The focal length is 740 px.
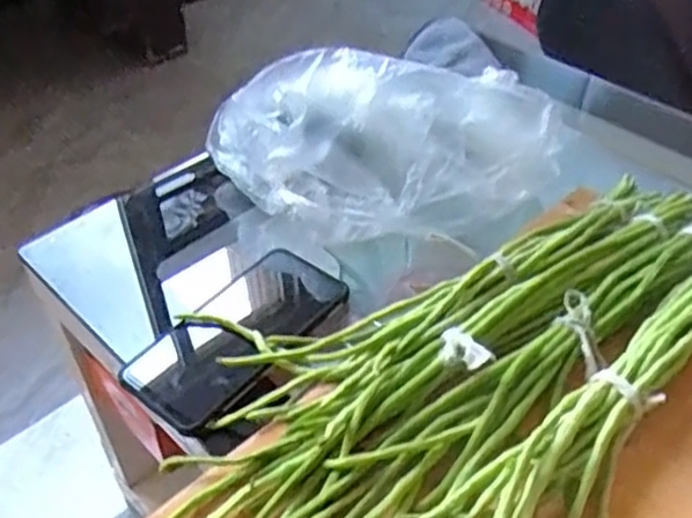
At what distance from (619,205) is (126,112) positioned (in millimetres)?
1265

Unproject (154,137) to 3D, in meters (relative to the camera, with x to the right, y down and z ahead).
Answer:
(-0.425, -0.271, 1.632)

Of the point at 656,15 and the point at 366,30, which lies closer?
the point at 656,15

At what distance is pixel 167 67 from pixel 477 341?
1.408 m

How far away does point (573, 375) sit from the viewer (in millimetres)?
479

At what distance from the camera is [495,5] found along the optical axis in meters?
1.932

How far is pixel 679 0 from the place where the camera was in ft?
3.997

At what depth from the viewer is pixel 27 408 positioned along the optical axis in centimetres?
103.9

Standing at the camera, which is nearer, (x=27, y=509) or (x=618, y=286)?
(x=618, y=286)

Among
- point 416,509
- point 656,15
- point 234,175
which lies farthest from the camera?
point 656,15

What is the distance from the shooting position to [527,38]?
1.849m

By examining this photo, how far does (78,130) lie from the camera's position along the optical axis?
1567 mm

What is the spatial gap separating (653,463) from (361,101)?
32.0 centimetres

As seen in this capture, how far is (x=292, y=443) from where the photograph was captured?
1.486ft

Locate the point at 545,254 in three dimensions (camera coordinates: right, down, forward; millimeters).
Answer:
(148, -3, 545)

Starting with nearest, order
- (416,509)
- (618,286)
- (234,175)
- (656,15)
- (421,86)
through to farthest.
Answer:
(416,509) → (618,286) → (421,86) → (234,175) → (656,15)

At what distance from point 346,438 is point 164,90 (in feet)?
4.544

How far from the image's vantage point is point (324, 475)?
1.428 feet

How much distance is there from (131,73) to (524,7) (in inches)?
37.80

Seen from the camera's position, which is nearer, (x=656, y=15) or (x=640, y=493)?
(x=640, y=493)

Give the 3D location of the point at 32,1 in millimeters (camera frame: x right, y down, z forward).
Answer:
(-690, -568, 1622)

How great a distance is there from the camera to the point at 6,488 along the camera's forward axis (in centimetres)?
95.4

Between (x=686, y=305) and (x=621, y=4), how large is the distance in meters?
0.962
